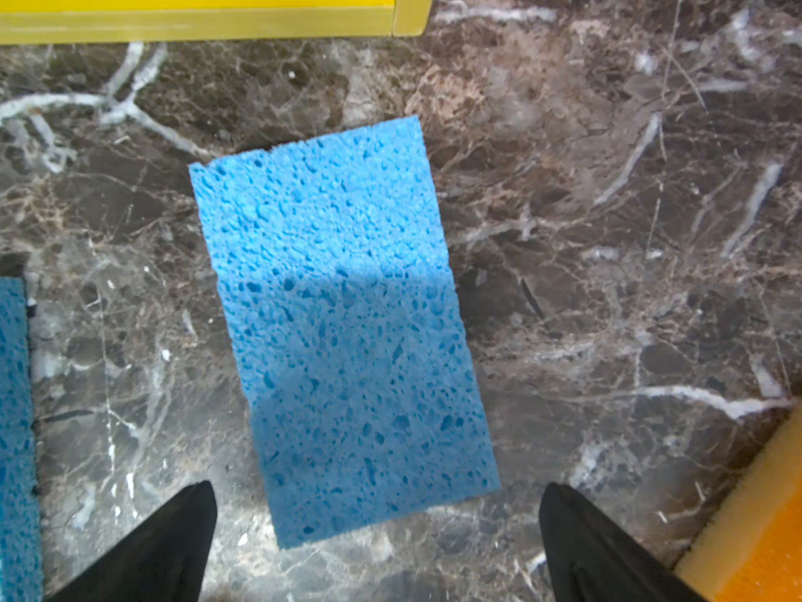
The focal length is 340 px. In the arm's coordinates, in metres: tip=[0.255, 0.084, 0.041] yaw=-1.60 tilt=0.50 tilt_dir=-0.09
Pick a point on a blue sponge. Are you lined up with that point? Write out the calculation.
Blue sponge: at (341, 322)
Where the gripper would land: (370, 480)
Error right in the picture ≈ -0.009 m
Error up in the picture ≈ 0.048 m
Picture right, in the arm's axes = (cos(yaw), sin(yaw)) = (cos(-1.60), sin(-1.60)) = (-0.029, -1.000)
Picture up, in the arm's axes = (-sin(yaw), cos(yaw)) = (1.000, -0.029)
Move = error right * picture right + error up * picture up = -0.009 * (-0.029, -1.000) + 0.048 * (1.000, -0.029) = (0.048, 0.008) m
New position = tip + move = (0.255, 0.084) + (0.048, 0.008) = (0.303, 0.092) m
Distance to move = sqrt(0.048^2 + 0.008^2) = 0.049 m
Lined up (within 0.02 m)? 0.049 >= 0.02, so no
